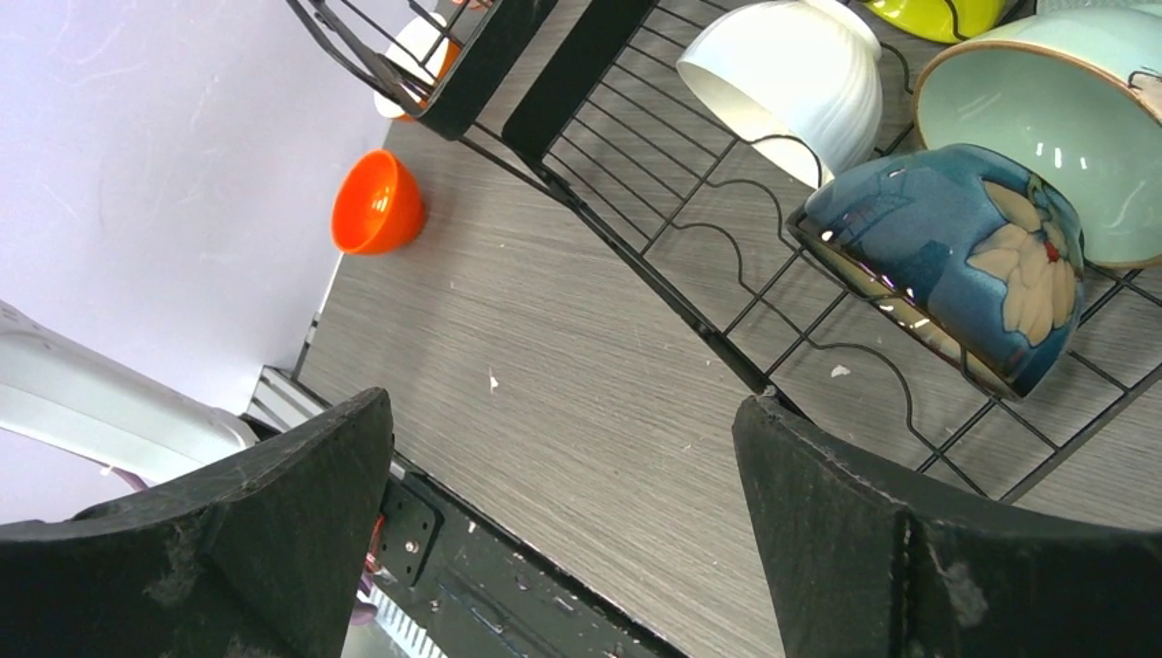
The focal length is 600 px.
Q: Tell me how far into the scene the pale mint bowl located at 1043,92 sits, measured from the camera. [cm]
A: 24.3 cm
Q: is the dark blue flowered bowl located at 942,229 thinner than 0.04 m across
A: no
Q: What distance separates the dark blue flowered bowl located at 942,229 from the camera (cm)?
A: 21.1 cm
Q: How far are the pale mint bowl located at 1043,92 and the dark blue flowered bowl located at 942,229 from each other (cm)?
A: 9.4 cm
